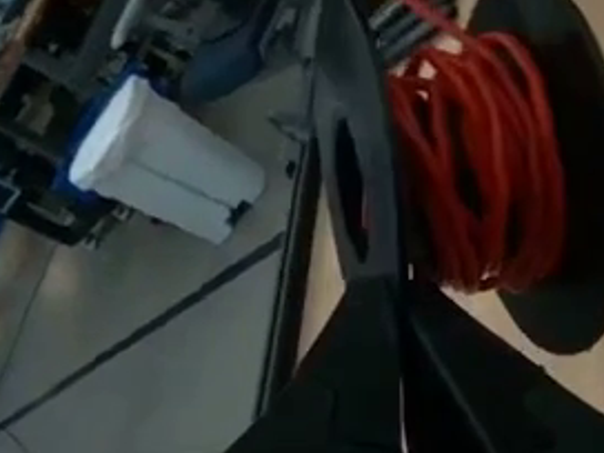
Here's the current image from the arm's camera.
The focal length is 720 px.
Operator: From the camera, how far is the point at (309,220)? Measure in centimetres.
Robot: 63 cm from the camera.
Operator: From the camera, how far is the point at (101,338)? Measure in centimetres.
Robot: 352 cm from the camera.
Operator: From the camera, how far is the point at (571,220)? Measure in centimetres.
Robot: 12 cm from the camera.
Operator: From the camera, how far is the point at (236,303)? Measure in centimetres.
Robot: 251 cm from the camera.
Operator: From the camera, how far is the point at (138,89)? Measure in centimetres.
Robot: 253 cm from the camera.
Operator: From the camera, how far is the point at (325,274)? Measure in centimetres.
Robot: 58 cm from the camera.
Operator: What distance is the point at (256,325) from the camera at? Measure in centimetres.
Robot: The camera is 231 cm from the point at (256,325).
